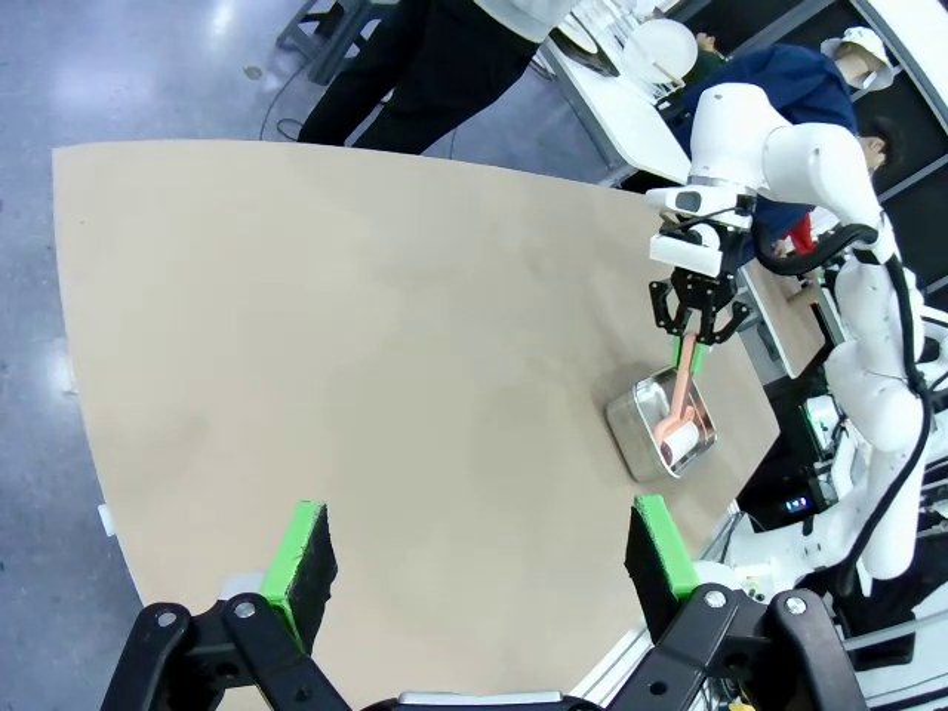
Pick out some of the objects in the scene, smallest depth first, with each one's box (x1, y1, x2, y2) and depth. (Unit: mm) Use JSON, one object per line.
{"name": "white table", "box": [55, 141, 778, 705], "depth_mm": 500}
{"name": "metal rectangular container", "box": [606, 367, 717, 483], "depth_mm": 600}
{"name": "white cylinder", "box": [659, 422, 699, 467], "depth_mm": 656}
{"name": "white bucket hat", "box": [821, 27, 895, 90], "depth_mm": 1194}
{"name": "white table", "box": [541, 36, 690, 184], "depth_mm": 1299}
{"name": "gray stool", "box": [277, 0, 398, 86], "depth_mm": 1523}

